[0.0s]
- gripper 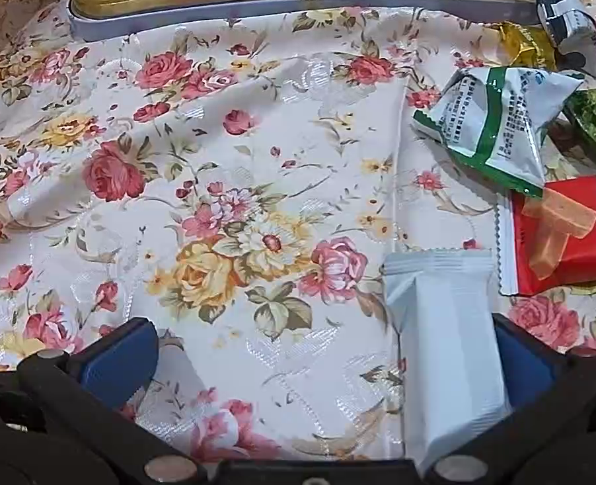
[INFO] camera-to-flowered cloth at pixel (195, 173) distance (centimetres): 20
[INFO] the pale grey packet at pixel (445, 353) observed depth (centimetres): 12
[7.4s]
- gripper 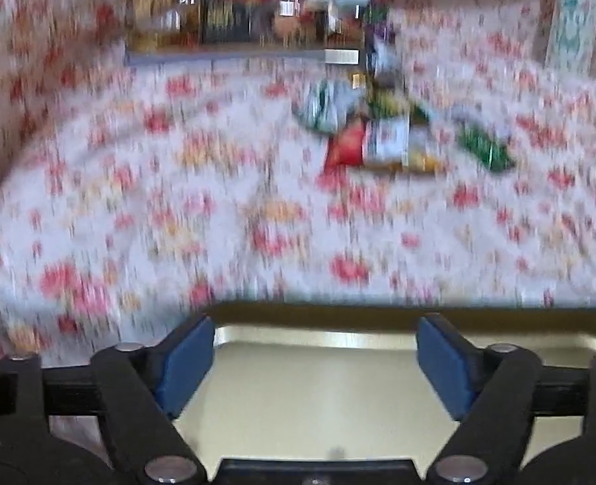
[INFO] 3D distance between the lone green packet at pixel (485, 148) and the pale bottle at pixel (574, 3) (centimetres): 30
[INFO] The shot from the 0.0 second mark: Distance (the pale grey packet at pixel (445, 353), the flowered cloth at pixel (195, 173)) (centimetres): 12
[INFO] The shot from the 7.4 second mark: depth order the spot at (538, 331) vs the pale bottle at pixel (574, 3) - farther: pale bottle at pixel (574, 3)
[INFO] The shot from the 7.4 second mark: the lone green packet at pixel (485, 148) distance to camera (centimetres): 42
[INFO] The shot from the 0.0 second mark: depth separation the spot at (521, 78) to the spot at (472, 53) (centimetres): 7
